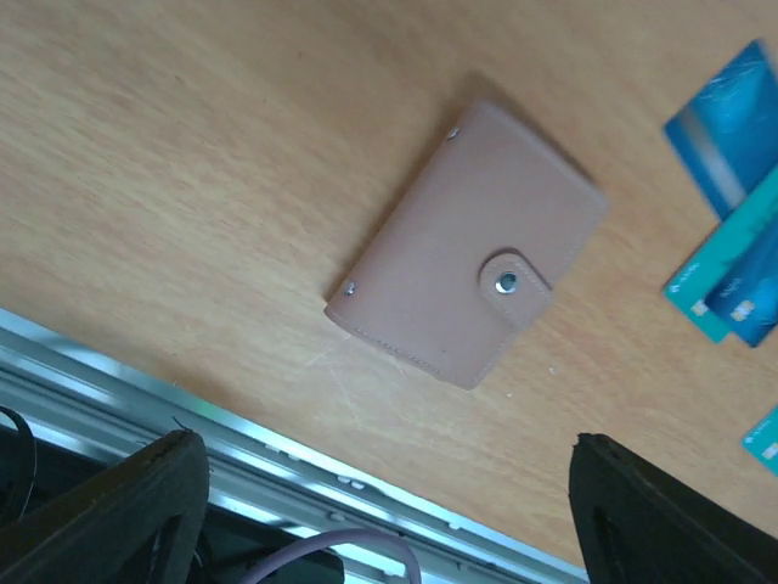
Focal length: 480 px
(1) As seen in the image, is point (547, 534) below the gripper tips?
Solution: Yes
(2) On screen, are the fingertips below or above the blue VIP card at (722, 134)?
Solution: Below
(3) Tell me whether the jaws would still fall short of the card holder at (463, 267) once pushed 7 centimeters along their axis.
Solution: Yes
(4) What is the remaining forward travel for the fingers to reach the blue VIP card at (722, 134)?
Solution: Approximately 15.3 centimeters
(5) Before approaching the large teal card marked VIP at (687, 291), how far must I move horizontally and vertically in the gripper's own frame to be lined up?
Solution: 14.9 centimeters right and 3.3 centimeters down
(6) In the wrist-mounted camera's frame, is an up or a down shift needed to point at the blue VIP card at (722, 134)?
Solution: Up
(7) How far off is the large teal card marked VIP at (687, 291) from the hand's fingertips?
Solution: Approximately 21.0 centimeters
